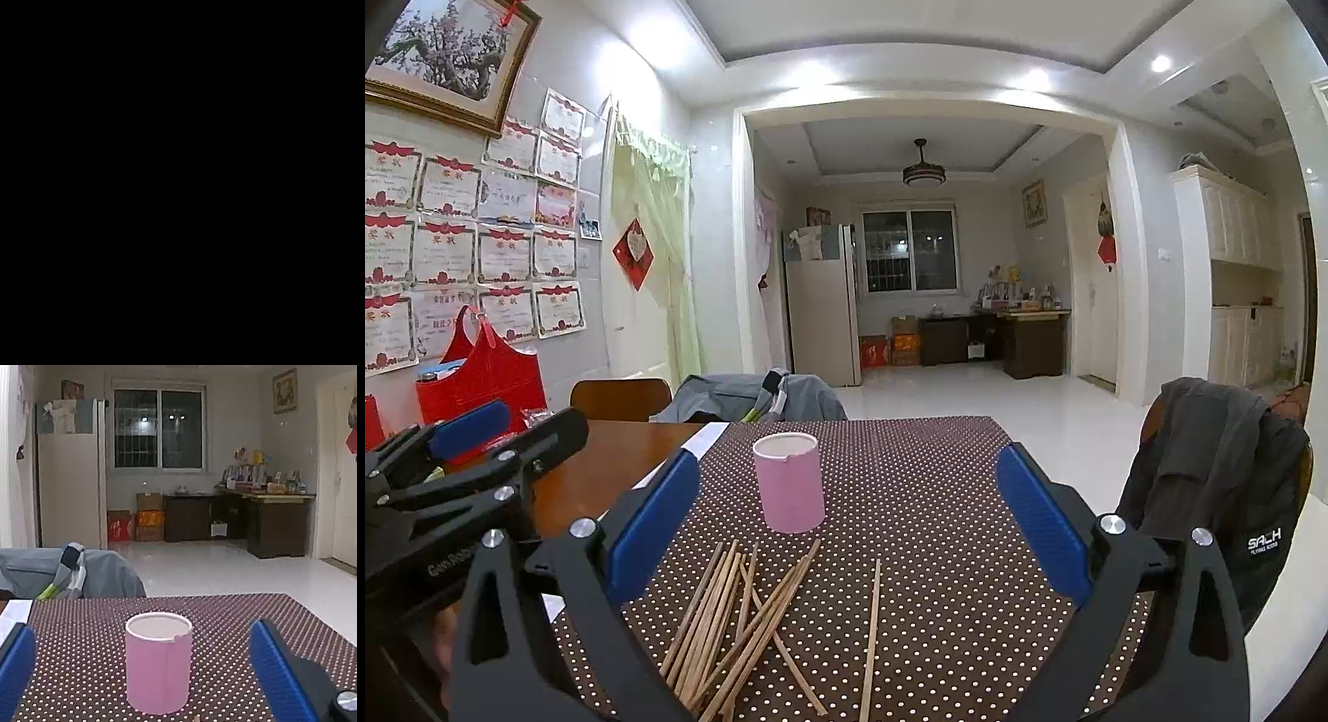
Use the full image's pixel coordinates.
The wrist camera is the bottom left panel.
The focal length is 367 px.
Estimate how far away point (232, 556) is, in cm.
396.0
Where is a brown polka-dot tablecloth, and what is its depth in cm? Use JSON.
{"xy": [222, 660], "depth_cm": 53.4}
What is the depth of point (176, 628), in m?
0.456
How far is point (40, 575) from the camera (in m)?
0.903
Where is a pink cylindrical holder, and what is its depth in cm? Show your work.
Position in the image: (157, 663)
Edge pixels: (125, 663), (191, 663)
Apparent size = 191 - 125 = 66 px
Actual size ~ 7.7 cm
Distance from the camera = focal length * actual size / apparent size = 367 * 7.7 / 66 = 42.8 cm
